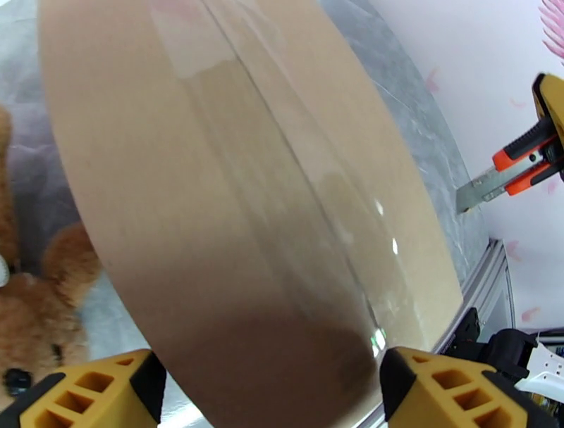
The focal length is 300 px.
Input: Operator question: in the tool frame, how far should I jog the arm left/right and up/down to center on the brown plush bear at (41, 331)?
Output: left by 13.7 centimeters, down by 2.6 centimeters
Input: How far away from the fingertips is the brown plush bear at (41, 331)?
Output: 14.0 centimeters
